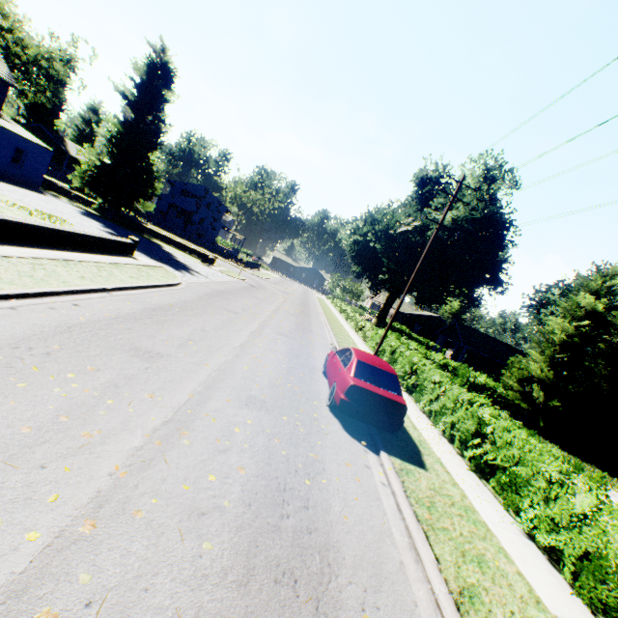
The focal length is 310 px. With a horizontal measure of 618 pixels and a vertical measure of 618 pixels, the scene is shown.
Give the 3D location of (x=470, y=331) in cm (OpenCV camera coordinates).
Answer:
(1858, 261, 3550)

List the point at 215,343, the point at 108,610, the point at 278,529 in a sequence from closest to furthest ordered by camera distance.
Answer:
the point at 108,610 → the point at 278,529 → the point at 215,343

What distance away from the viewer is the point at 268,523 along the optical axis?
3.96m

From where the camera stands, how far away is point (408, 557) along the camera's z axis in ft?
14.9

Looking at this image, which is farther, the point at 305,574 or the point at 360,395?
the point at 360,395

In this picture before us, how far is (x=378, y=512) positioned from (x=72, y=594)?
4275 millimetres

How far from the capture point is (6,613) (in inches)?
86.5

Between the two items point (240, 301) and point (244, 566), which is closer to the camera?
point (244, 566)

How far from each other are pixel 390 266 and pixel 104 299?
3333 centimetres

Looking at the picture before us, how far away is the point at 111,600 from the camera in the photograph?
253 centimetres

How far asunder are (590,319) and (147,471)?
2740 centimetres

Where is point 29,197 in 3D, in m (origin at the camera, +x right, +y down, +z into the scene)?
(-18.12, -7.23, 20.03)

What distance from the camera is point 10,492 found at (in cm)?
295

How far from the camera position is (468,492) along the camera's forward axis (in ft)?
23.8

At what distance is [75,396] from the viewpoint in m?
4.59

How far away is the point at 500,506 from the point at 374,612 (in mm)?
5583

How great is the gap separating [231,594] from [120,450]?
7.19 feet

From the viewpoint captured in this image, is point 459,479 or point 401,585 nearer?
point 401,585

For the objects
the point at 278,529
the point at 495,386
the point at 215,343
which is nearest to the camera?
the point at 278,529

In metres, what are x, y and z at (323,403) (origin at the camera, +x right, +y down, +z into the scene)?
(0.40, 2.69, 8.82)

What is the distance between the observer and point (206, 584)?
2.96 meters

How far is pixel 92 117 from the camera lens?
2603 inches

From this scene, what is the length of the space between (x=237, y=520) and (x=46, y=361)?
13.2 feet
